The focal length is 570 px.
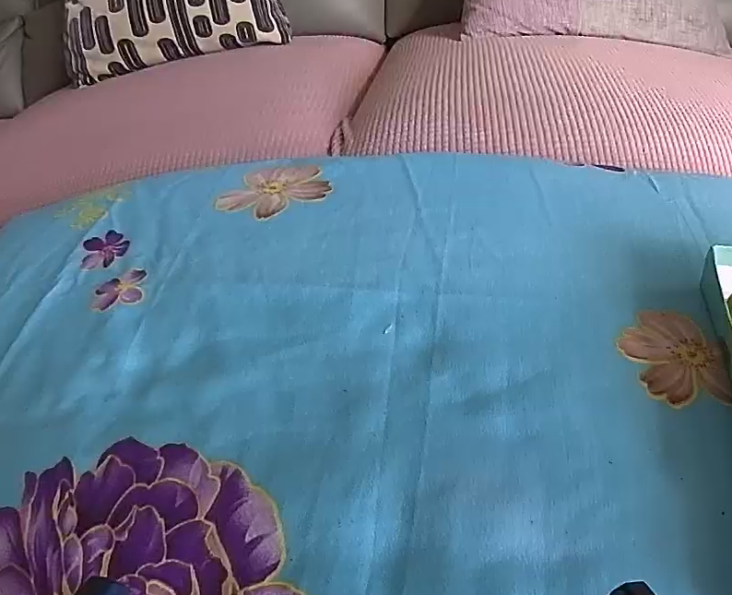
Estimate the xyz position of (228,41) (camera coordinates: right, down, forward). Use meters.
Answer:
(-0.209, -0.410, 0.809)

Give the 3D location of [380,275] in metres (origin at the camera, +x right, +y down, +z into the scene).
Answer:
(0.008, -0.013, 0.334)

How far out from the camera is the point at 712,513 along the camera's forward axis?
192 mm

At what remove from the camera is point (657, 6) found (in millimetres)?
657

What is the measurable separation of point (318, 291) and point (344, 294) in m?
0.016

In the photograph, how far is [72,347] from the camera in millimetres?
318

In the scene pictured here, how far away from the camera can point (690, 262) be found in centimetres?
32.1

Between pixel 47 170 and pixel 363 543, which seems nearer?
pixel 363 543

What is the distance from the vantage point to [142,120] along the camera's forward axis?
2.092 feet

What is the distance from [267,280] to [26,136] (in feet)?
2.056

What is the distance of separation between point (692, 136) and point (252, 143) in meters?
0.433

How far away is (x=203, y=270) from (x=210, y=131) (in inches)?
11.17

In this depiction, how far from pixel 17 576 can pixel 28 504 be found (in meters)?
0.039

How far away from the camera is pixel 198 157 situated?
548 mm

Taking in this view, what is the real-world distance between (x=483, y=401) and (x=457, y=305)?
0.068 metres

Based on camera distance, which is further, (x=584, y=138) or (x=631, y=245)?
(x=584, y=138)

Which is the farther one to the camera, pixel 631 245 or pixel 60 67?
pixel 60 67

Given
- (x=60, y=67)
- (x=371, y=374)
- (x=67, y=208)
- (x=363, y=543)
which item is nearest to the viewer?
(x=363, y=543)

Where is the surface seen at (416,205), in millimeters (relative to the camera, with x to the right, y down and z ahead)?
(34, -65, 389)

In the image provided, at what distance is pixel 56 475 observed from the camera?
0.795 feet

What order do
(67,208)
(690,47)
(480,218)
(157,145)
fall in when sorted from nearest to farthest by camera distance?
(480,218), (67,208), (157,145), (690,47)

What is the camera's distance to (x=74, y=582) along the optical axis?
19.7 centimetres

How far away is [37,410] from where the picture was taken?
280mm
